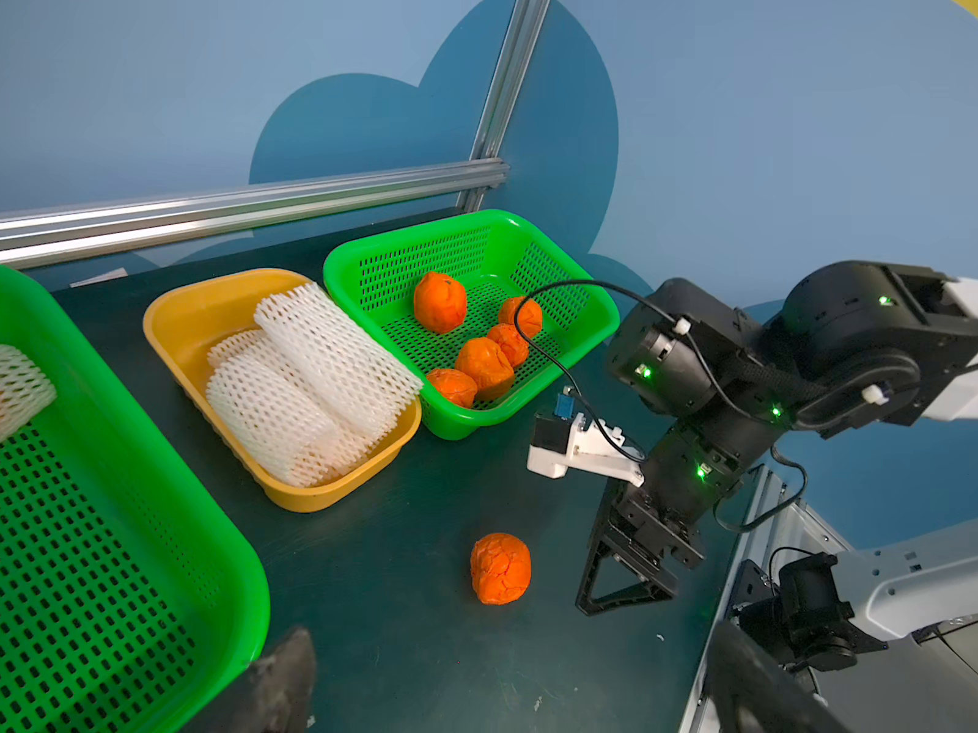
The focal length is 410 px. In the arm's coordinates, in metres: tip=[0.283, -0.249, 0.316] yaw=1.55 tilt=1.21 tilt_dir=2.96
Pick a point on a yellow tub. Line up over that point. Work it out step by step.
Yellow tub: pixel (186, 298)
Spot straight below the gripper: (359, 718)
Gap right in the image ≈ -0.230 m
Gap up in the image ≈ 0.286 m
Image right, in the arm's axes = (cos(yaw), sin(yaw)) = (cos(1.55), sin(1.55)) = (0.021, 1.000)
Image up, in the arm's axes = (-sin(yaw), cos(yaw)) = (-1.000, 0.021)
Move = gap right * image right + gap up * image up = -0.230 * (0.021, 1.000) + 0.286 * (-1.000, 0.021) = (-0.291, -0.224) m
Goal = tip + move = (0.283, -0.249) + (-0.291, -0.224) = (-0.008, -0.473) m
Distance to move = sqrt((-0.291)^2 + (-0.224)^2) = 0.367 m
Lined up before moving (within 0.02 m)? 0.367 >= 0.02, so no
